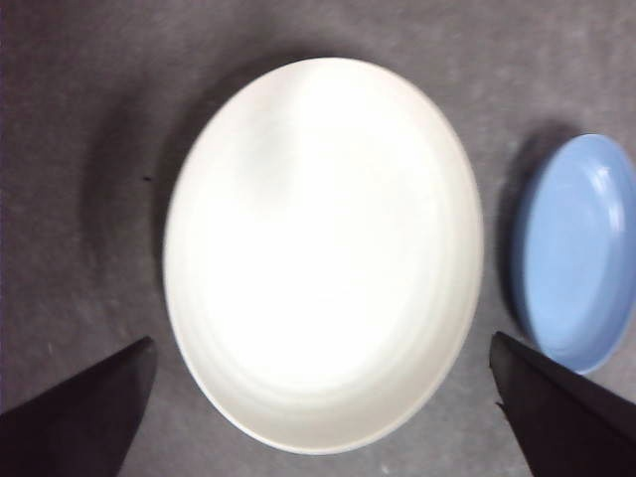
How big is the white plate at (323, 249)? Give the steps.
Real span ≈ 19.9 cm
Edge pixels: (322, 59), (322, 454)
Span in the image = 454 - 59 = 395 px
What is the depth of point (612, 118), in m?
0.439
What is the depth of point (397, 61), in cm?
28.5
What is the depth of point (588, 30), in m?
0.410
